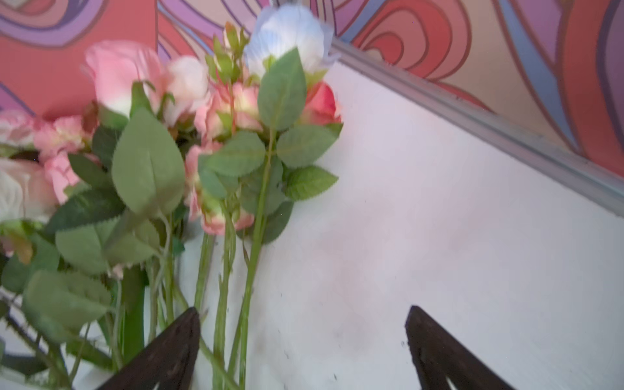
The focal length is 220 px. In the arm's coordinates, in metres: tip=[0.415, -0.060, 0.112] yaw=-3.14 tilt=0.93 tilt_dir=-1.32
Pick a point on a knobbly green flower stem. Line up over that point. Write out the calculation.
Knobbly green flower stem: at (258, 228)
Going straight down, the gripper lands at: (334, 309)
Offset right in the image ≈ -0.052 m
Offset up in the image ≈ 0.059 m
Image right, in the arm's axes = (cos(yaw), sin(yaw)) = (cos(-3.14), sin(-3.14)) = (-1.000, -0.002)
Image up, in the arm's axes = (-sin(yaw), cos(yaw)) = (0.002, -1.000)
Move = offset right · image right + offset up · image up = -0.052 · (-1.000, -0.002) + 0.059 · (0.002, -1.000) = (0.052, -0.059) m
Goal = tip + move = (0.415, -0.060) + (0.052, -0.059) = (0.467, -0.119) m
Distance to move = √(0.052² + (-0.059)²) = 0.079 m
Lined up before the move (within 0.02 m)? 0.079 ≥ 0.02, so no
